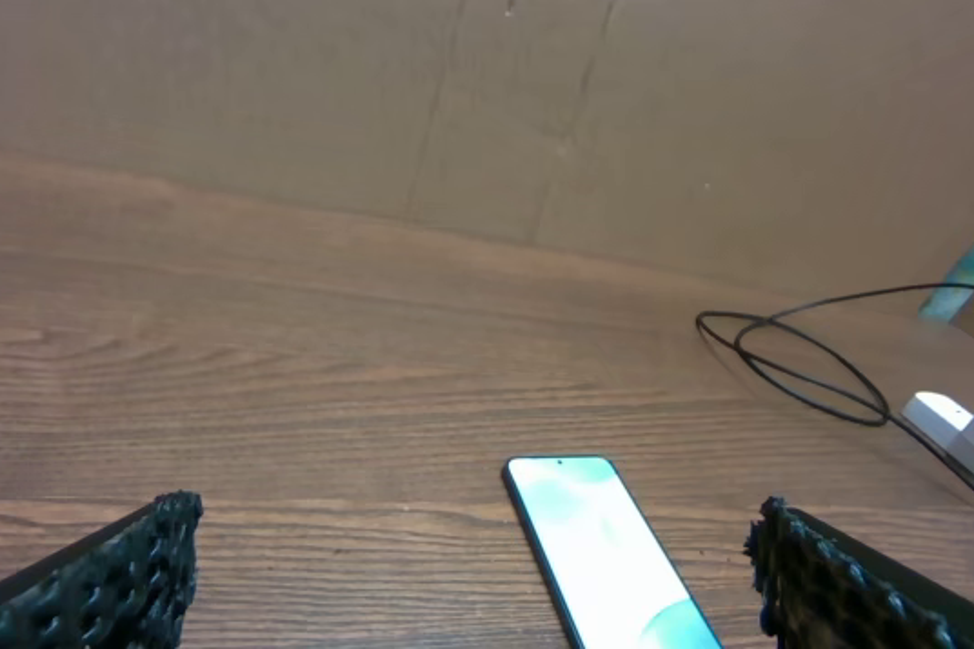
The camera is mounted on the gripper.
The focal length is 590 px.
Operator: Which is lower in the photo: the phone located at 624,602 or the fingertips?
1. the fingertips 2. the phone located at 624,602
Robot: 2
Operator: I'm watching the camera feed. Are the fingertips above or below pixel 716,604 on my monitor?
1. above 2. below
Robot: 1
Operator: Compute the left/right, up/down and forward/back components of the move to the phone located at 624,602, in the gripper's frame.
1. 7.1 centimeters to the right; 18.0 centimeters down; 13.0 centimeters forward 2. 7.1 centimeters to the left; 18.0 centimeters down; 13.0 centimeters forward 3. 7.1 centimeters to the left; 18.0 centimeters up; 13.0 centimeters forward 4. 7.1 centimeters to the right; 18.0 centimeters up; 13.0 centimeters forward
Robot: 1
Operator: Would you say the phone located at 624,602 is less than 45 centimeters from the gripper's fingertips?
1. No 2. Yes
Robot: 2
